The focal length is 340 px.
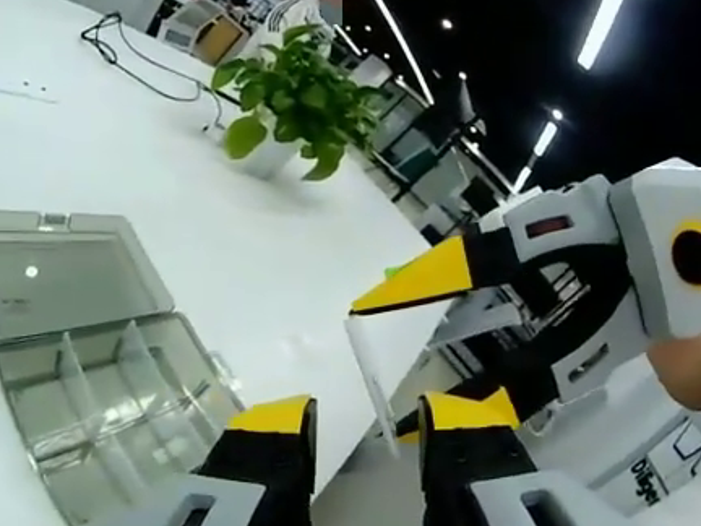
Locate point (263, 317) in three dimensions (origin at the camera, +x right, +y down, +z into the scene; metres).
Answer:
(-0.104, 0.065, 0.396)

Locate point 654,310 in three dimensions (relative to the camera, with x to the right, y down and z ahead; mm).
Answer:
(136, 24, 107)

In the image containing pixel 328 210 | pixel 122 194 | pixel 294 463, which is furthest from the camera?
pixel 328 210

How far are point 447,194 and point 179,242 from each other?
5132mm

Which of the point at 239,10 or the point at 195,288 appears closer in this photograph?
the point at 195,288

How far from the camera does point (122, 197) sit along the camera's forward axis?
0.329 metres

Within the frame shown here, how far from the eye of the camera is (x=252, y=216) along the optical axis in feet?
1.791

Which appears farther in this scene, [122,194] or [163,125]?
[163,125]

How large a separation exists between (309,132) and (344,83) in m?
0.117

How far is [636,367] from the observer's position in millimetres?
1739

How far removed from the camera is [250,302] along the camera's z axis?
39.7 cm

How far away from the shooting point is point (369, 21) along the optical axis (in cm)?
462.4

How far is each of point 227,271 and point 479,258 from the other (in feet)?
1.122

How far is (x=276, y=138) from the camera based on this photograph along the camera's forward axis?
606 mm

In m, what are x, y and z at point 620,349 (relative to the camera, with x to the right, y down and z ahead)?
(0.124, 0.042, 0.118)

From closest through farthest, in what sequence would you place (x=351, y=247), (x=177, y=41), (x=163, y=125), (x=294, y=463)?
(x=294, y=463) → (x=163, y=125) → (x=351, y=247) → (x=177, y=41)

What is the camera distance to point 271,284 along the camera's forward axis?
45.6cm

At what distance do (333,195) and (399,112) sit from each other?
472.8cm

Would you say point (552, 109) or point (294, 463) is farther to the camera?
point (552, 109)

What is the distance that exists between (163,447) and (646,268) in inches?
12.04

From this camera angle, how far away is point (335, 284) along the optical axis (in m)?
0.602

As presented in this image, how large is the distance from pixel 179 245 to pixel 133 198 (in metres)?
0.084

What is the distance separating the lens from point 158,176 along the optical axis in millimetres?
410
